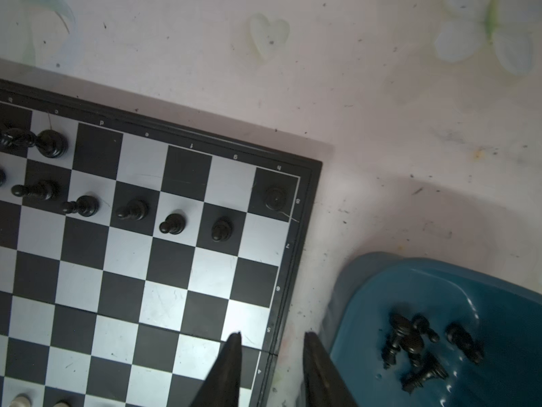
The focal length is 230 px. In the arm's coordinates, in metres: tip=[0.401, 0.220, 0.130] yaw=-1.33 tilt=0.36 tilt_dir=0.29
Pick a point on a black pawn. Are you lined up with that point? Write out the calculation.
Black pawn: at (85, 207)
Where the gripper would land: (271, 266)
Offset right in the image ≈ -0.144 m
Offset up in the image ≈ 0.049 m
Image right, in the arm's axes = (cos(yaw), sin(yaw)) = (cos(-1.33), sin(-1.33)) = (0.238, -0.971)
Image up, in the arm's axes = (-sin(yaw), cos(yaw)) = (0.971, 0.238)
Move = offset right × image right + offset up × image up = -0.144 × (0.238, -0.971) + 0.049 × (0.971, 0.238) = (0.013, 0.151) m
New position = tip + move = (0.401, 0.220) + (0.013, 0.151) = (0.414, 0.371) m
Length of the move = √(0.013² + 0.151²) = 0.152 m
Lined up (within 0.02 m)? 0.152 ≥ 0.02, so no
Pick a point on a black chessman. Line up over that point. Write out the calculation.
Black chessman: at (44, 190)
Where the gripper would land: (271, 266)
Offset right in the image ≈ -0.176 m
Offset up in the image ≈ 0.062 m
Image right, in the arm's axes = (cos(yaw), sin(yaw)) = (cos(-1.33), sin(-1.33)) = (0.238, -0.971)
Image up, in the arm's axes = (-sin(yaw), cos(yaw)) = (0.971, 0.238)
Move = offset right × image right + offset up × image up = -0.176 × (0.238, -0.971) + 0.062 × (0.971, 0.238) = (0.018, 0.186) m
New position = tip + move = (0.401, 0.220) + (0.018, 0.186) = (0.419, 0.406) m
Length of the move = √(0.018² + 0.186²) = 0.187 m
Lined up before moving (within 0.02 m)? 0.187 ≥ 0.02, so no
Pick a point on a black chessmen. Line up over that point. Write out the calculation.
Black chessmen: at (134, 211)
Where the gripper would land: (271, 266)
Offset right in the image ≈ -0.105 m
Offset up in the image ≈ 0.045 m
Image right, in the arm's axes = (cos(yaw), sin(yaw)) = (cos(-1.33), sin(-1.33)) = (0.238, -0.971)
Image up, in the arm's axes = (-sin(yaw), cos(yaw)) = (0.971, 0.238)
Move = offset right × image right + offset up × image up = -0.105 × (0.238, -0.971) + 0.045 × (0.971, 0.238) = (0.019, 0.113) m
New position = tip + move = (0.401, 0.220) + (0.019, 0.113) = (0.420, 0.333) m
Length of the move = √(0.019² + 0.113²) = 0.115 m
Lined up before moving (within 0.02 m)? 0.115 ≥ 0.02, so no
